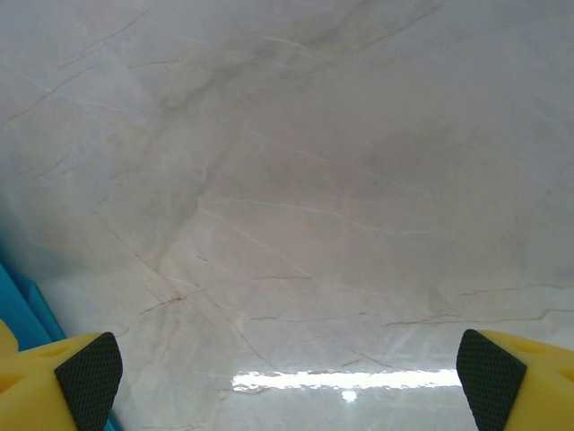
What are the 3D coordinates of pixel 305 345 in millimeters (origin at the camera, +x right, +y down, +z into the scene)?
(9, 51, 140)

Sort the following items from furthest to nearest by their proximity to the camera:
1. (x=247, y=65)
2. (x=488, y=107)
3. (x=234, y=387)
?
(x=234, y=387), (x=247, y=65), (x=488, y=107)

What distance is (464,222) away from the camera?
0.12 m

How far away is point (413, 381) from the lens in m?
0.13

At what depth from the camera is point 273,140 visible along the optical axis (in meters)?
0.13

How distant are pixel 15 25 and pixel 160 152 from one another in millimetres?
99

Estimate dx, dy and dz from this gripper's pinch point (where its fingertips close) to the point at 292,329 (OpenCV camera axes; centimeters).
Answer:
(0.3, 1.0, 4.8)

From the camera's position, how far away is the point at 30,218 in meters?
0.18

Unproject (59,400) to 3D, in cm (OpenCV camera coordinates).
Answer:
(-4.5, 3.7, 7.1)

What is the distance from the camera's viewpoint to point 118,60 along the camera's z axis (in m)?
0.15

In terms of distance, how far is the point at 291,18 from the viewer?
12.5cm

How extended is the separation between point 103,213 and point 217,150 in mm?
67

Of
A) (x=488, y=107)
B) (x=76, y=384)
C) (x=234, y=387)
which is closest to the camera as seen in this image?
(x=76, y=384)

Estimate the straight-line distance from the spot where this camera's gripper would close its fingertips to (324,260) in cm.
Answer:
4.7

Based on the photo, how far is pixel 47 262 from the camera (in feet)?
0.59

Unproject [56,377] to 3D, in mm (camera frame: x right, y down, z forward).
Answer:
(-45, 32, 70)

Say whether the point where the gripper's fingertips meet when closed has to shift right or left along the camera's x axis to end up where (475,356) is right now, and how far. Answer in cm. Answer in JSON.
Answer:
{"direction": "right", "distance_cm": 4.6}

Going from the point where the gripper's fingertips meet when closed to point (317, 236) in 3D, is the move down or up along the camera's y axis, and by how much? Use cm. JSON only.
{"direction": "up", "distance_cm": 2.8}

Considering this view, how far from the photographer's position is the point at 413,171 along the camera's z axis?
0.12 metres

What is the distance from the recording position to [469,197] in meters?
0.11

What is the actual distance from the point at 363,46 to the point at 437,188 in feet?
0.18

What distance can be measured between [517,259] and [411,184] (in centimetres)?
4.1

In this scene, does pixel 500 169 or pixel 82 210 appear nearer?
pixel 500 169

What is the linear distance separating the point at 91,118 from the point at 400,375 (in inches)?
6.66

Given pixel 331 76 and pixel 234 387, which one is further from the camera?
pixel 234 387

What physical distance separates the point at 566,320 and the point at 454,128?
0.230ft

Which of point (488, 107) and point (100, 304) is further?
point (100, 304)
